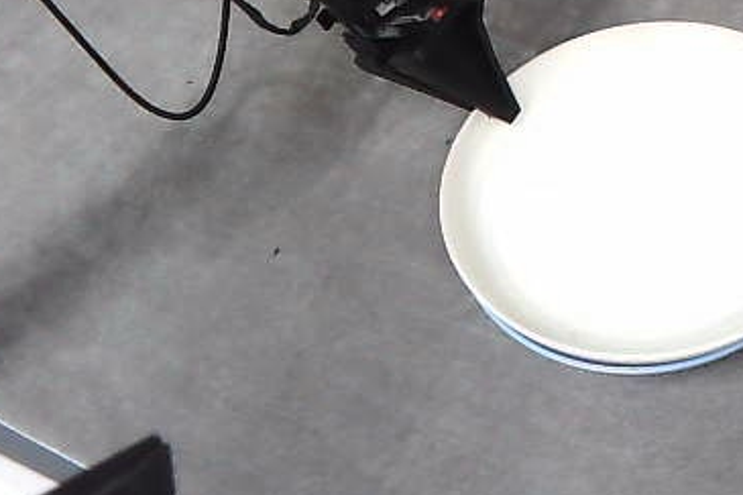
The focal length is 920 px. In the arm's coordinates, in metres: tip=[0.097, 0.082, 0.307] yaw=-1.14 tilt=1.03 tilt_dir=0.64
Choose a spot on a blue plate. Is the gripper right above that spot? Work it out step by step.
Blue plate: at (599, 365)
Spot straight below the gripper: below the image
Gap right in the image ≈ -0.045 m
Gap up in the image ≈ 0.158 m
Image right, in the arm's axes = (cos(yaw), sin(yaw)) = (cos(-1.14), sin(-1.14)) = (0.418, -0.909)
Image up, in the arm's axes = (-sin(yaw), cos(yaw)) = (0.909, 0.418)
Move = gap right × image right + gap up × image up = -0.045 × (0.418, -0.909) + 0.158 × (0.909, 0.418) = (0.125, 0.107) m
Goal = tip + move = (0.097, 0.082) + (0.125, 0.107) = (0.222, 0.189) m
Length of the move = √(0.125² + 0.107²) = 0.165 m
Lined up (within 0.02 m)? 0.165 ≥ 0.02, so no
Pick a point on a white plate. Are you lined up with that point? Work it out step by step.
White plate: at (656, 186)
Spot straight below the gripper: below the image
Gap right in the image ≈ -0.010 m
Gap up in the image ≈ 0.263 m
Image right, in the arm's axes = (cos(yaw), sin(yaw)) = (cos(-1.14), sin(-1.14)) = (0.418, -0.909)
Image up, in the arm's axes = (-sin(yaw), cos(yaw)) = (0.909, 0.418)
Move = gap right × image right + gap up × image up = -0.010 × (0.418, -0.909) + 0.263 × (0.909, 0.418) = (0.235, 0.119) m
Goal = tip + move = (0.097, 0.082) + (0.235, 0.119) = (0.332, 0.201) m
Length of the move = √(0.235² + 0.119²) = 0.263 m
Lined up (within 0.02 m)? 0.263 ≥ 0.02, so no
